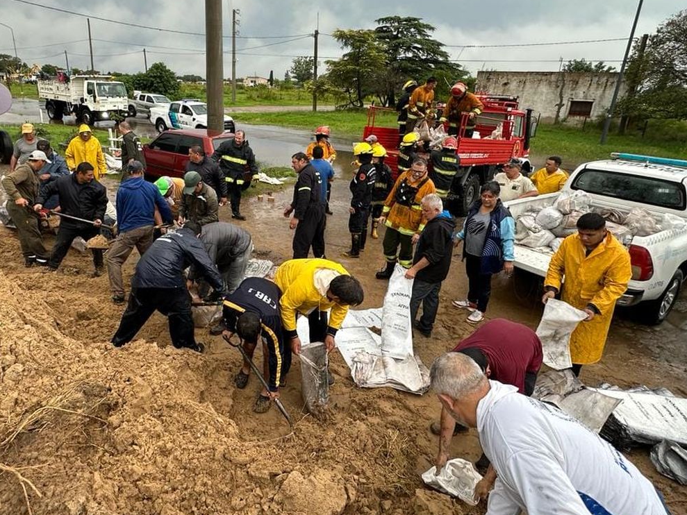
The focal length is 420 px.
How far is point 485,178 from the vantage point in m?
9.15

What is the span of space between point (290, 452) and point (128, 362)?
1248mm

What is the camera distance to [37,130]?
12.5 meters

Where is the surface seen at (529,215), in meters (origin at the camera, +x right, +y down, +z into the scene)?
(2.32, -0.58, 5.78)

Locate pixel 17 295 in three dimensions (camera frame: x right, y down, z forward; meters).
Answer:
(-3.01, 0.35, 3.56)

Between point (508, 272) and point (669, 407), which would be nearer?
point (669, 407)

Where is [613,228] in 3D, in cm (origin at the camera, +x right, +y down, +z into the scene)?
(270, -34, 475)

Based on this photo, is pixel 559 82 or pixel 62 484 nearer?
pixel 62 484

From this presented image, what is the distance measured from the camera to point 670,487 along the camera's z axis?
316 cm

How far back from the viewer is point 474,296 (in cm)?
523

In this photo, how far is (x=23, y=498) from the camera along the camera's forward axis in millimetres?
1897

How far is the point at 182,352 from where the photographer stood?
128 inches

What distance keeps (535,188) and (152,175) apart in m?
7.34

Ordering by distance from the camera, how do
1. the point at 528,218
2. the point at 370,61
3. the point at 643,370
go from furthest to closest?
the point at 370,61 > the point at 528,218 > the point at 643,370

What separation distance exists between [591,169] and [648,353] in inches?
97.8

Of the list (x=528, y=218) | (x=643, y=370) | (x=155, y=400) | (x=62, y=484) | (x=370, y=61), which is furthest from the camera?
(x=370, y=61)

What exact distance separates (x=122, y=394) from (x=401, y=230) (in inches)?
136

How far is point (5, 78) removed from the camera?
35.4 meters

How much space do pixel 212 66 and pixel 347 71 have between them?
85.8 feet

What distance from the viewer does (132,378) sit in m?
2.66

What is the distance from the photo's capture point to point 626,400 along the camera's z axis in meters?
3.55

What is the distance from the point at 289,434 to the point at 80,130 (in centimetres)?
602

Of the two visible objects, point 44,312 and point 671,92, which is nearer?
point 44,312
